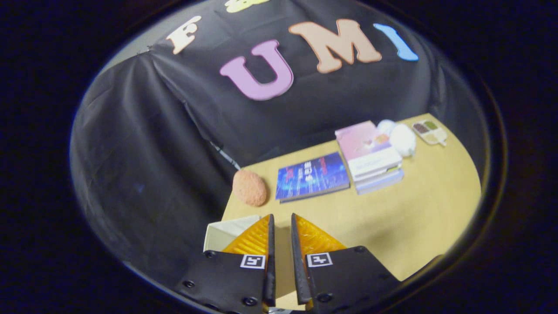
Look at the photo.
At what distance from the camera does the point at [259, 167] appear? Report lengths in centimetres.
Approximately 75 cm.
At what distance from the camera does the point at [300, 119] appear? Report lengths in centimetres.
Approximately 69 cm.
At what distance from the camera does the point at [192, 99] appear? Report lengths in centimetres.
Approximately 63 cm.
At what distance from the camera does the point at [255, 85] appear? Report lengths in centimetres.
Approximately 58 cm.
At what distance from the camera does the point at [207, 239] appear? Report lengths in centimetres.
Approximately 30 cm.
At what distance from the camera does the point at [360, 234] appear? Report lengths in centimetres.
Approximately 29 cm.
